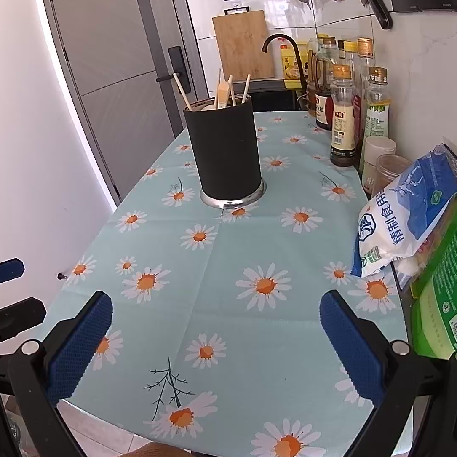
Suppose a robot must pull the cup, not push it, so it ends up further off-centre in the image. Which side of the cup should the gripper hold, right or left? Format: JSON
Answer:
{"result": "right"}
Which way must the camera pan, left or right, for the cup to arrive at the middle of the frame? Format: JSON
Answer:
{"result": "right"}
